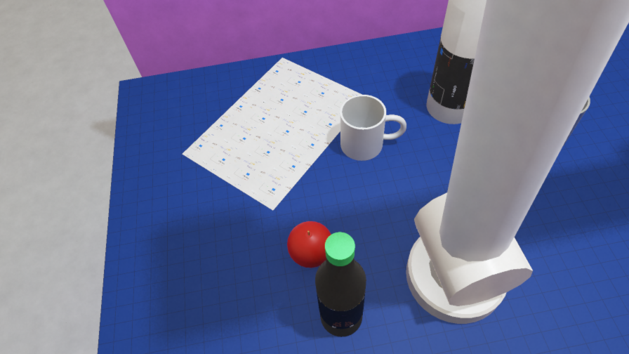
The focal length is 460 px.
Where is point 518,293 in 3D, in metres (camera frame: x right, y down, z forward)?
(0.292, 0.166, 0.658)

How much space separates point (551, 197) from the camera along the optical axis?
740 millimetres

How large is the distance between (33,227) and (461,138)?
1.516 meters

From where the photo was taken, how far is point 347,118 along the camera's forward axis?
801 mm

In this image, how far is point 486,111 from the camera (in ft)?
1.094

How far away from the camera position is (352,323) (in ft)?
1.948

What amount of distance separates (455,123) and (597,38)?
58.5cm

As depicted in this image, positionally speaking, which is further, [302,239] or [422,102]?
[422,102]

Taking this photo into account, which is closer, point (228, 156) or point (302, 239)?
point (302, 239)

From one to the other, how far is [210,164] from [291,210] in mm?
176

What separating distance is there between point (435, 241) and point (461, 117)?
1.090 feet

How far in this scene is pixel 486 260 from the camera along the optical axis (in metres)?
0.522

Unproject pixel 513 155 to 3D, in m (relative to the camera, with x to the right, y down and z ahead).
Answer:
(0.152, -0.016, 0.351)

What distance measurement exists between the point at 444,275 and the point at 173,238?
0.425m

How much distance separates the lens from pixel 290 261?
2.309 ft

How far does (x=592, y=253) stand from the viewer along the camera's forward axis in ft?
2.244

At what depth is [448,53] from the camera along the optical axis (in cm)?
72.1

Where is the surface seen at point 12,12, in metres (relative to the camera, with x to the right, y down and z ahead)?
(-1.400, -0.764, 2.135)

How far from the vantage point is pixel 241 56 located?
1.159 m

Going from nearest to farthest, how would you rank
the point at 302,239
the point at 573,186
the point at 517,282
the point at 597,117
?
the point at 517,282 → the point at 302,239 → the point at 573,186 → the point at 597,117

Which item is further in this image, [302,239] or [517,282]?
[302,239]

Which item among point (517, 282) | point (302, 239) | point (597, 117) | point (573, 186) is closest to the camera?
point (517, 282)

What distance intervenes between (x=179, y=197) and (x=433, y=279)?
0.432m
